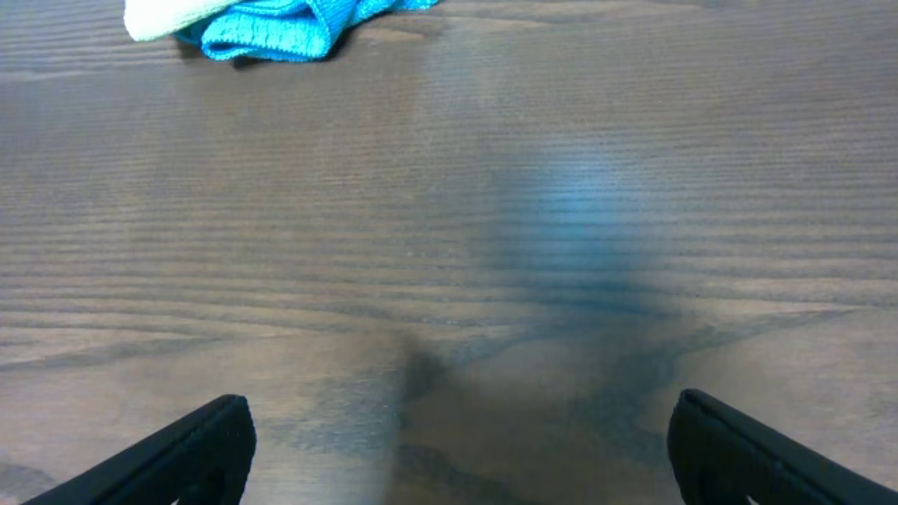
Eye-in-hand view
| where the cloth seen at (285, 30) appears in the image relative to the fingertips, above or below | above |
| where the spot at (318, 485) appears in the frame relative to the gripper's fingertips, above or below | below |
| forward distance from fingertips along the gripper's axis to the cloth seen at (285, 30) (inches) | 8.4 |
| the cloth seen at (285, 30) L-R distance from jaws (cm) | left by 9.4 |
